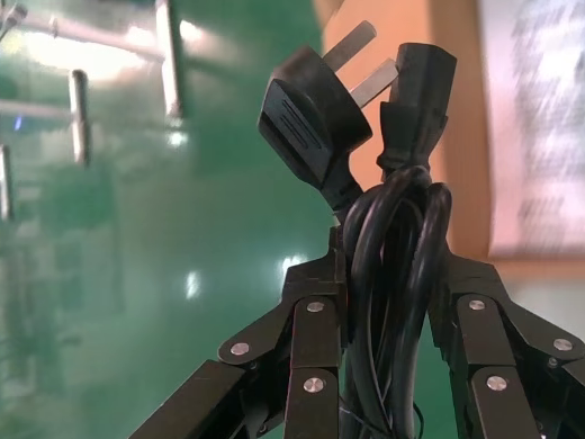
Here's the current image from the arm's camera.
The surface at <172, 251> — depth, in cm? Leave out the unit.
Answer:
215.1
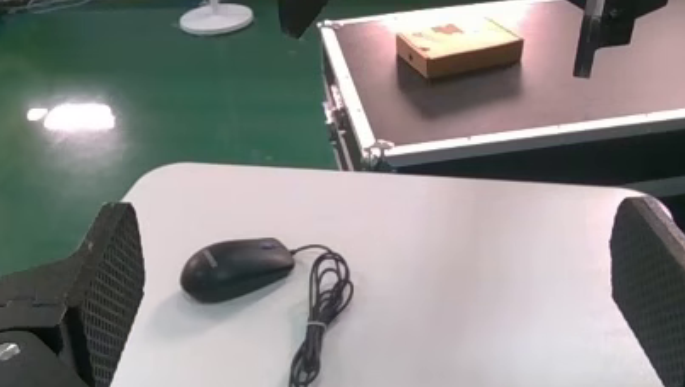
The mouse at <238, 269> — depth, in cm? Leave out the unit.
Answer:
68.7
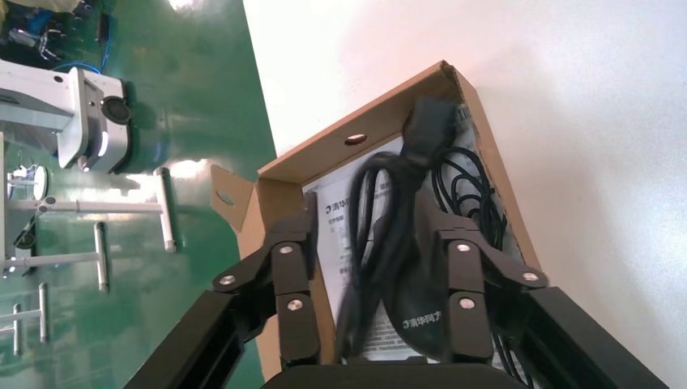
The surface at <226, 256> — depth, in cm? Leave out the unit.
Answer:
173.3
